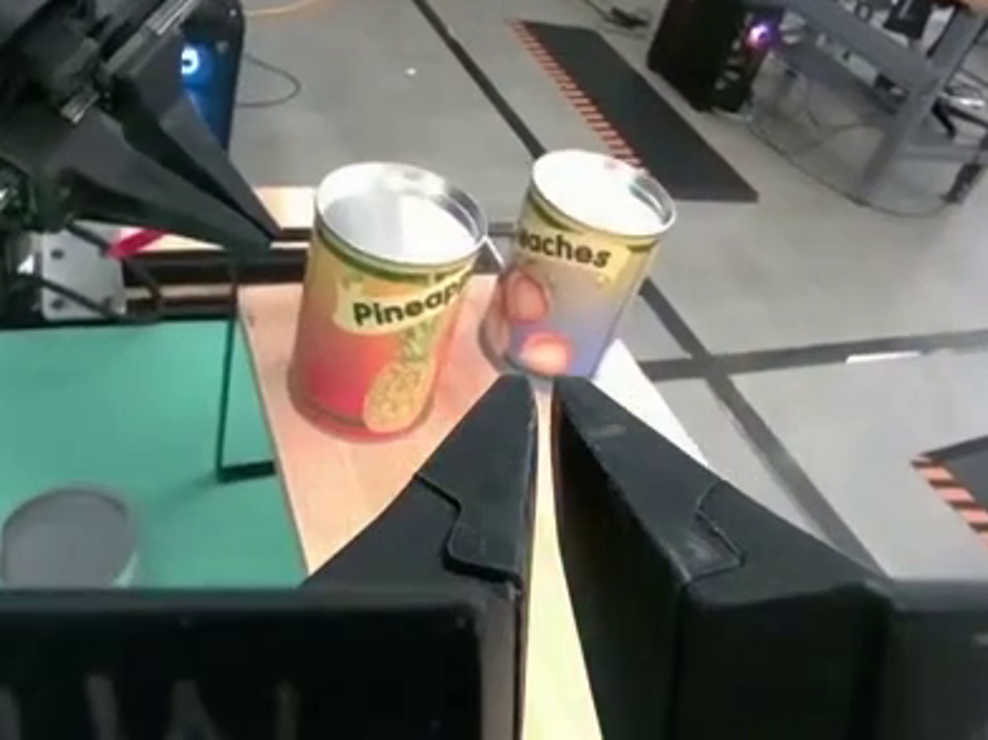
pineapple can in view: yes
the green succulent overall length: green succulent not visible
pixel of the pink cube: not in view
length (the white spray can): not in this picture
